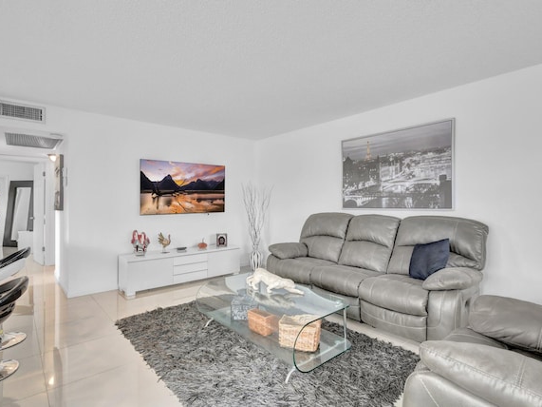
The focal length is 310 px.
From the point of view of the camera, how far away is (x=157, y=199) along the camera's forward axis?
4.58 meters

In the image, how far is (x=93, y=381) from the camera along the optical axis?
2.10 meters

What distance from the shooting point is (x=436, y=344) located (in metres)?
1.22

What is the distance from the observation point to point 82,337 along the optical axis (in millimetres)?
2762

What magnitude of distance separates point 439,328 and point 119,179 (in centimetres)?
413

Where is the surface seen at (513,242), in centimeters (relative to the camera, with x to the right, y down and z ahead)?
(228, 37, 296)

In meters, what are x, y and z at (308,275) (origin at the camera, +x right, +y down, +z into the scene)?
(0.43, 0.82, 3.50)

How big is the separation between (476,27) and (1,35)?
341 cm

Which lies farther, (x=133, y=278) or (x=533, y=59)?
(x=133, y=278)

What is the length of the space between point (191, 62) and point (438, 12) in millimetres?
1889

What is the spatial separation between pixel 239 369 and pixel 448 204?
2.71 meters

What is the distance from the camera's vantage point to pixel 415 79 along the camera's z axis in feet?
10.2

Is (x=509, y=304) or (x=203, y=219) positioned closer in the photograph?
(x=509, y=304)

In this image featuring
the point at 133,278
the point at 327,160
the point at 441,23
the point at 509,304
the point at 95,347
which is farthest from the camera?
the point at 327,160

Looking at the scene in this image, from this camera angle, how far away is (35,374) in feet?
7.13

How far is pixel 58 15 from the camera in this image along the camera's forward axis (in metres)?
1.95

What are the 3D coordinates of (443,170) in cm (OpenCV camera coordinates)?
(189, -36, 341)

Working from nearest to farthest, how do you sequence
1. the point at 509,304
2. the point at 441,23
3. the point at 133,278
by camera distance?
1. the point at 509,304
2. the point at 441,23
3. the point at 133,278

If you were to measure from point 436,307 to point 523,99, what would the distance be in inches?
82.3

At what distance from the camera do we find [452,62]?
108 inches

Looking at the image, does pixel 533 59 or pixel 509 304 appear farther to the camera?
pixel 533 59

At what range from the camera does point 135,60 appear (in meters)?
2.58

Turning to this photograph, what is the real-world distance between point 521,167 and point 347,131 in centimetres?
204
